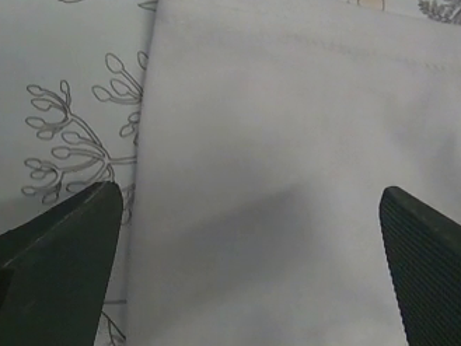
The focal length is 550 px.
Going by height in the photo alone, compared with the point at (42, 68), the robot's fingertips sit lower.
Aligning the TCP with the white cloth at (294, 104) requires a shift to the right.
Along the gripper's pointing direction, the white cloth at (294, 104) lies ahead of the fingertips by 4 centimeters.
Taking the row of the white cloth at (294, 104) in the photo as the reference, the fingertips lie below it.
